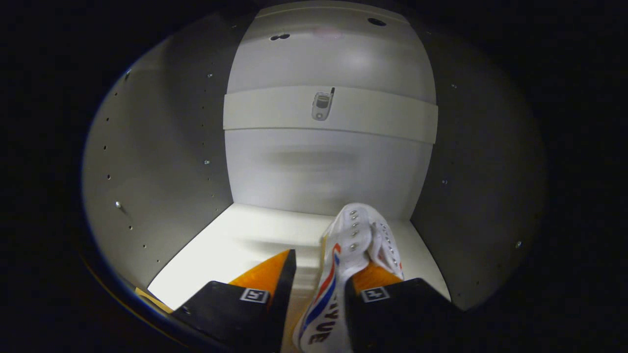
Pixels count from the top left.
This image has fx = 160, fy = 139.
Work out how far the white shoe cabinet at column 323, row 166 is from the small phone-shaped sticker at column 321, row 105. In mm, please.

96 millimetres

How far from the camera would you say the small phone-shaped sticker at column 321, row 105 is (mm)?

185 millimetres

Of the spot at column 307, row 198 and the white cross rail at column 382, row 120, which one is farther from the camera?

the spot at column 307, row 198

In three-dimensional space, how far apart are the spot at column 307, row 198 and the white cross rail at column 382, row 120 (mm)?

170 millimetres

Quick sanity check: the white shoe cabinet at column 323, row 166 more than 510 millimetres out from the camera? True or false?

false

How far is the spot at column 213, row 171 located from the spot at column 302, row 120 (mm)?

155 millimetres

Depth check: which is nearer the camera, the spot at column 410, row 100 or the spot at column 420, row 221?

the spot at column 410, row 100

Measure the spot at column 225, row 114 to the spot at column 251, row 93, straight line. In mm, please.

56 millimetres

